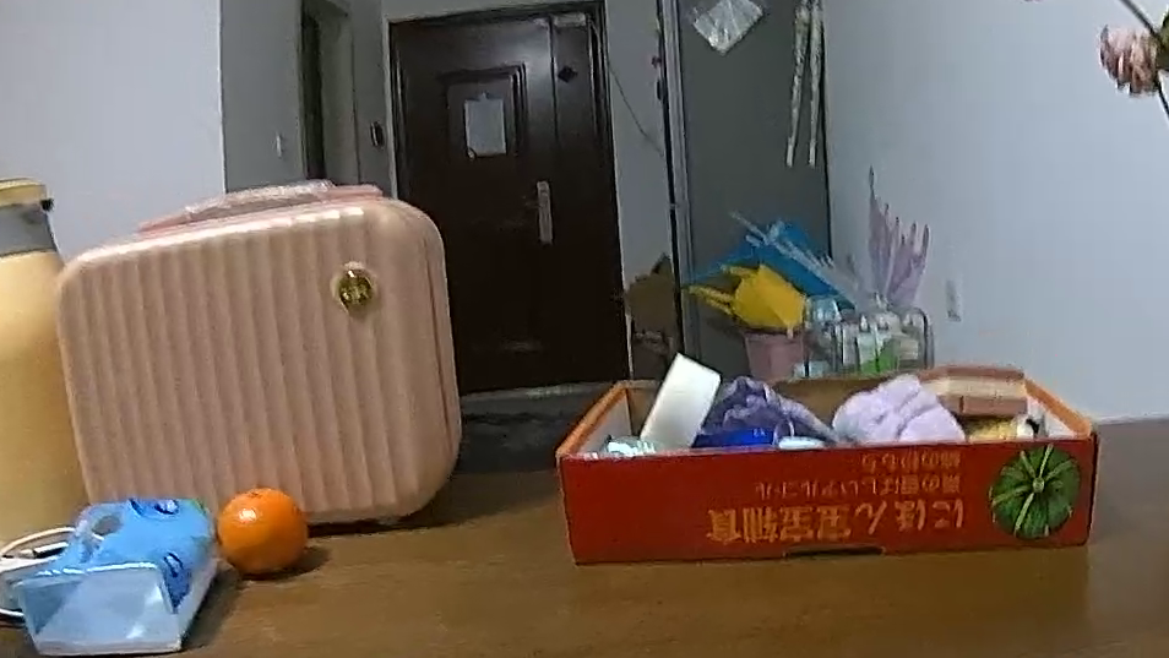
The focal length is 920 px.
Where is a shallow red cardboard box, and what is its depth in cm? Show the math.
Pixel: (1017, 490)
Edge pixels: (559, 474), (1095, 452)
Size in the image = √((1095 - 559)² + (474 - 452)²) = 536 px
True size ≈ 32.2 cm
Distance from the camera = focal length × true size / size in the image = 920 × 32.2 / 536 = 55.3 cm
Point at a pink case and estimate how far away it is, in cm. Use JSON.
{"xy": [262, 336], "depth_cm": 58.4}
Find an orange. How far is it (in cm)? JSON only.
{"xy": [262, 523], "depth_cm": 54.7}
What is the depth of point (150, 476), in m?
0.59
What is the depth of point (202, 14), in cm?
230.6
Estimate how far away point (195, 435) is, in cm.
59.2
